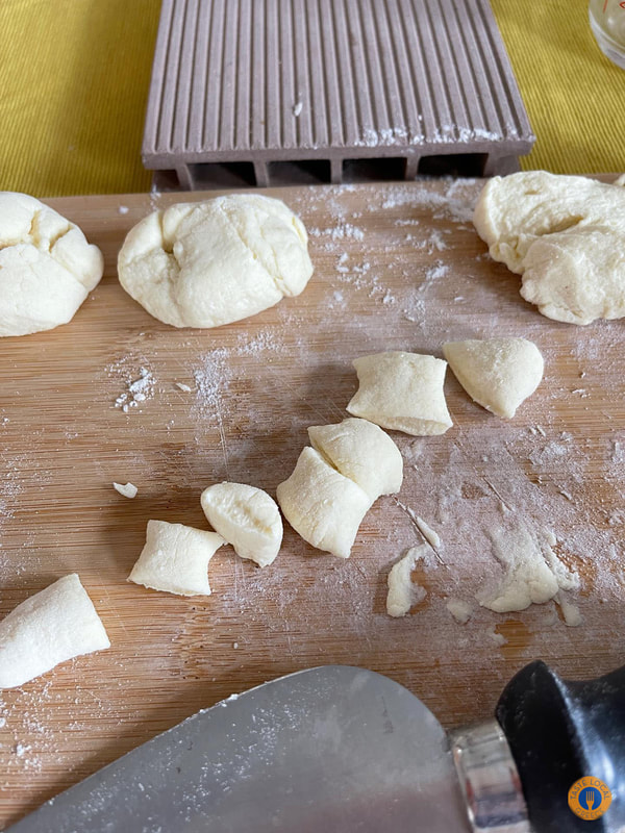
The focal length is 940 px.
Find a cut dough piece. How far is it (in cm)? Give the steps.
Location: (216, 260)
Edge pixels: (120, 275), (305, 246)
Size in the image = sqrt((305 - 120)^2 + (275 - 246)^2) = 187 px
Physical size: about 6.3 cm
Distance = focal length * physical size / size in the image = 940 * 6.3 / 187 = 31.7 cm
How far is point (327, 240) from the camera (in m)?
0.342
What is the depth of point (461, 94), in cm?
36.0
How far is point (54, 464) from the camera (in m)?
0.299
